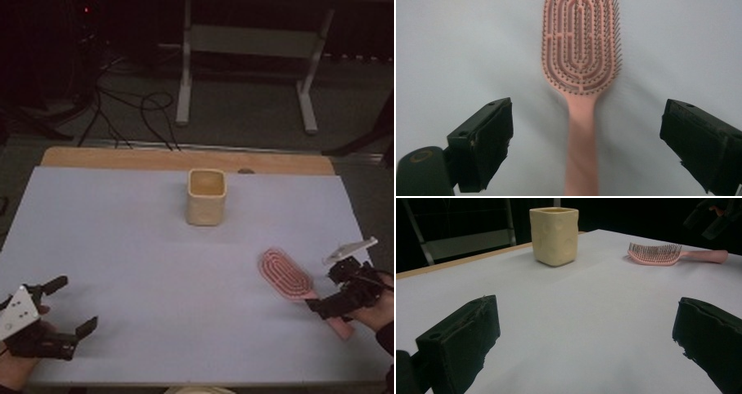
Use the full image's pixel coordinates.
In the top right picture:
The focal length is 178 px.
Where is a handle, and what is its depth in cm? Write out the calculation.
Position in the image: (581, 162)
Opposite edges: (568, 144), (595, 144)
Size in the image = 595 − 568 = 27 px
Actual size ≈ 2.3 cm
Distance from the camera = focal length × actual size / size in the image = 178 × 2.3 / 27 = 15.2 cm
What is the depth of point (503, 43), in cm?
17.2
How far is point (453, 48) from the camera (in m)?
0.169
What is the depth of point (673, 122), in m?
0.086
